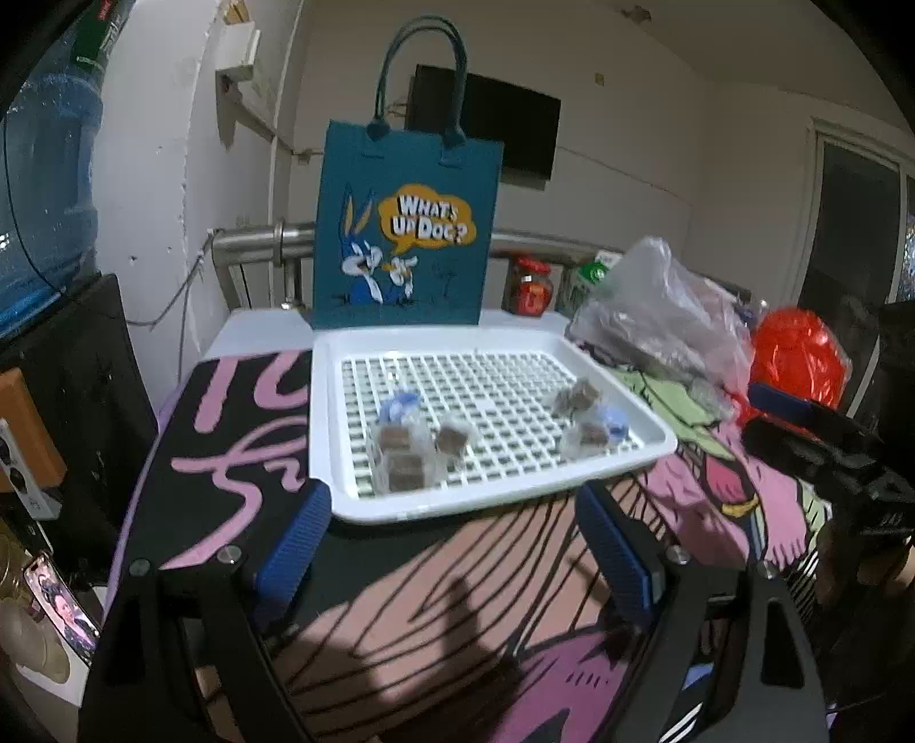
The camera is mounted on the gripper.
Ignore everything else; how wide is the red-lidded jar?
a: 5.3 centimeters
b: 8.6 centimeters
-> b: 8.6 centimeters
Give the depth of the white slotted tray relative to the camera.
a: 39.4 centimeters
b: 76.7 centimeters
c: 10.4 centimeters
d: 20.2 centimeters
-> a: 39.4 centimeters
